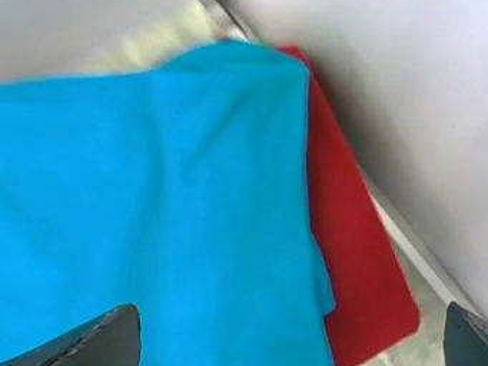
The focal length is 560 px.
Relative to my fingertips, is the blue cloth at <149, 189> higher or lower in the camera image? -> higher
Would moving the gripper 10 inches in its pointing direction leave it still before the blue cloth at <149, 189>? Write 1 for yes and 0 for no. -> 0
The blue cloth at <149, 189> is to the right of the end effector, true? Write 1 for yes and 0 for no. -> 0
